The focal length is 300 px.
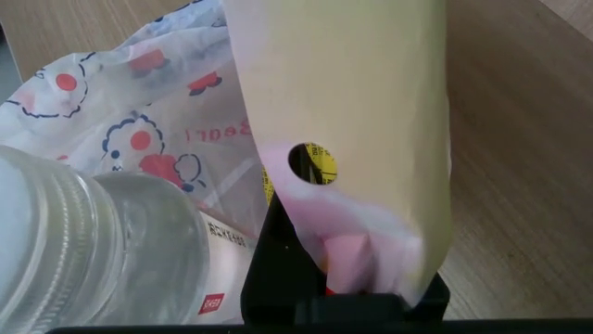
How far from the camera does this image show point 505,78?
0.846 ft

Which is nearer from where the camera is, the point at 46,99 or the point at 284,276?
the point at 284,276

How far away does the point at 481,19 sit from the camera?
276 mm

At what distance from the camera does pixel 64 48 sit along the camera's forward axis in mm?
299

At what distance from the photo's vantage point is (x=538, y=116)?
244 mm

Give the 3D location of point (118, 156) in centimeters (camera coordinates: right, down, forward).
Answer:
(-13.6, -0.8, 23.3)

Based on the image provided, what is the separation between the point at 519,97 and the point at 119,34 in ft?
1.220

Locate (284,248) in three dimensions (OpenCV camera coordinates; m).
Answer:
(-0.002, 0.021, 0.077)

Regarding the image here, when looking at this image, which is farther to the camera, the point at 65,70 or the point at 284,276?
the point at 65,70

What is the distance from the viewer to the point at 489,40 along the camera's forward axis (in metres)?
0.270

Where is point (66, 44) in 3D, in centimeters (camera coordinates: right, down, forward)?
(-22.8, -12.3, 30.0)

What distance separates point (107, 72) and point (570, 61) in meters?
0.371

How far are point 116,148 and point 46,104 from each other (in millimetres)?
57

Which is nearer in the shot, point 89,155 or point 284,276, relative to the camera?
point 284,276

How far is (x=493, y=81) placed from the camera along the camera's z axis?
0.848ft

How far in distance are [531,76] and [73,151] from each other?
14.36 inches

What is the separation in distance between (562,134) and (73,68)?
361 mm

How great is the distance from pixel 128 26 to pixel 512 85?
1.183 ft

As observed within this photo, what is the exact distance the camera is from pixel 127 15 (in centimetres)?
30.3

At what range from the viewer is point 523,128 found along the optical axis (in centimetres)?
24.3

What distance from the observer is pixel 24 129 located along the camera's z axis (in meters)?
0.174
